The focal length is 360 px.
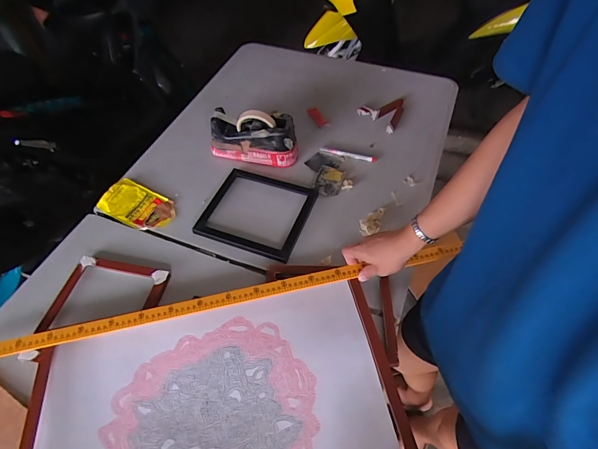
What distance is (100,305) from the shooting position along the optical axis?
673 millimetres

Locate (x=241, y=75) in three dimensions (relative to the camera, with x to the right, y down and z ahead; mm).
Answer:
(-174, -446, 1080)

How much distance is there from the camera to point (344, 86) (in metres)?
1.020

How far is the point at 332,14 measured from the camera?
1.783m

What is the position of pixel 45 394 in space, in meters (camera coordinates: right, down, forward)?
(-0.400, 0.268, 0.571)

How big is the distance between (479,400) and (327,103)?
799 mm

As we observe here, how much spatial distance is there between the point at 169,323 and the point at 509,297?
1.681ft

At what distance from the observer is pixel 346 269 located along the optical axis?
2.151 feet

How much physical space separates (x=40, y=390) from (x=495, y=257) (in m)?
0.695

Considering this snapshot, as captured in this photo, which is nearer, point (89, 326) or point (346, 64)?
point (89, 326)

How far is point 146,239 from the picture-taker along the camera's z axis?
0.763 meters

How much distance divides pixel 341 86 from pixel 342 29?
103.1 cm

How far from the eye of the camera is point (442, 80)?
1.046m

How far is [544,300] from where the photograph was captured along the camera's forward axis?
303mm

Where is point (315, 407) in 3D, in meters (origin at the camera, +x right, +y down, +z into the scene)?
(0.025, 0.278, 0.551)

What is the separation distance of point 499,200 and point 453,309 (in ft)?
0.573

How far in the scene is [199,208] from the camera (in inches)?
31.30

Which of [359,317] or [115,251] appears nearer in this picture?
[359,317]

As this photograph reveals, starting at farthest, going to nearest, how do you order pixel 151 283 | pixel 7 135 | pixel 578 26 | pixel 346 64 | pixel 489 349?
1. pixel 7 135
2. pixel 346 64
3. pixel 151 283
4. pixel 489 349
5. pixel 578 26

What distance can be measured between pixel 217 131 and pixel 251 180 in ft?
0.439

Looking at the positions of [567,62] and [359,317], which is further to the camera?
[359,317]

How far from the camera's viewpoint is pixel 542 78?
11.49 inches

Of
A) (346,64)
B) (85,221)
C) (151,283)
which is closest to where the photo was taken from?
(151,283)
